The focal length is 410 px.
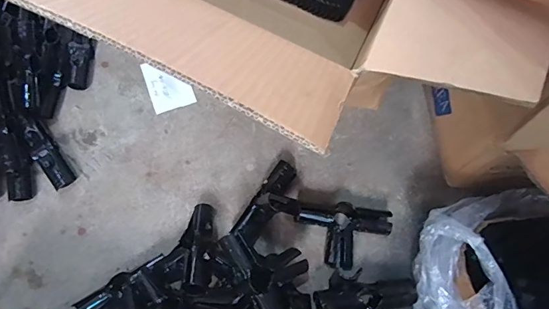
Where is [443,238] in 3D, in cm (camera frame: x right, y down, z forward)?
(20.0, 10.1, 49.4)

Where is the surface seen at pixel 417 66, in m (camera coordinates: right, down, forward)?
(0.125, -0.077, 0.371)

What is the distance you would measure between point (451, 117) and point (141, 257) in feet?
1.51

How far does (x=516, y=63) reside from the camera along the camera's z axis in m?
0.35

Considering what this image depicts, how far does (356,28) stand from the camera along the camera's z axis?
548mm

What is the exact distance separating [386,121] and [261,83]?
0.39 metres

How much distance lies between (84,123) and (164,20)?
0.37 metres

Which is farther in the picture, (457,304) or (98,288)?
(98,288)

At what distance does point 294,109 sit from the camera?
0.30 m

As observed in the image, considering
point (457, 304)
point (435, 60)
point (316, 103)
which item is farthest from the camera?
point (457, 304)

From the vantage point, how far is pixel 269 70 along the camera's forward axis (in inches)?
12.88

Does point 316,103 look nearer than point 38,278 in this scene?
Yes

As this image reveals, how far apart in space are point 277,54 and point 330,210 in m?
0.28

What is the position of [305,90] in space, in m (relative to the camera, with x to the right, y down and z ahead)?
(0.023, -0.050, 0.324)

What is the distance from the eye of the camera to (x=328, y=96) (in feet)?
1.08

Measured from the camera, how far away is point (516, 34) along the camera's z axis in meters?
0.36

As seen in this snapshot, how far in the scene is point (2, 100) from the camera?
0.56 meters

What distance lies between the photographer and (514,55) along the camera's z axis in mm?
357

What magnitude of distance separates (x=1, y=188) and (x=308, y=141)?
0.51 metres

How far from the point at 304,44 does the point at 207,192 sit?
0.25m

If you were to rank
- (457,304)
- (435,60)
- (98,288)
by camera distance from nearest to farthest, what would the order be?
(435,60) → (457,304) → (98,288)

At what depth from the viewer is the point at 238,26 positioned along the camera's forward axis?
359mm

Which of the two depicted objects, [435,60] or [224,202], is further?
[224,202]
